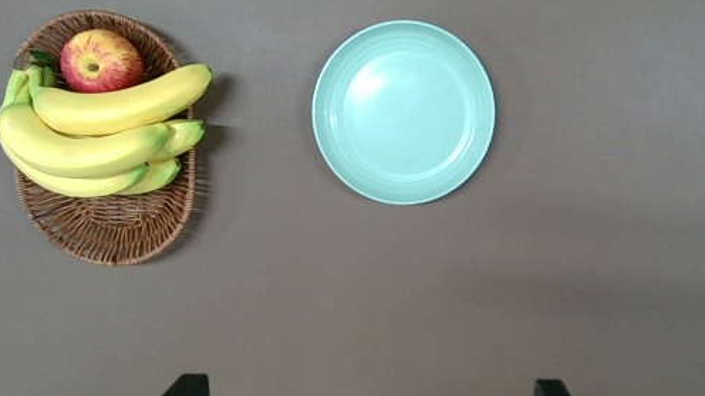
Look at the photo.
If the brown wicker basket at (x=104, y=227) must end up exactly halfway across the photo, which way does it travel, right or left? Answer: Right
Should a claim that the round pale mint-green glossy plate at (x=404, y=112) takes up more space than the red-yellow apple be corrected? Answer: No
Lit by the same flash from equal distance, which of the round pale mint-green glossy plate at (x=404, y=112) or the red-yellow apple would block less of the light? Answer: The red-yellow apple
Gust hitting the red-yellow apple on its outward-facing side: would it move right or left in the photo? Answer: Right
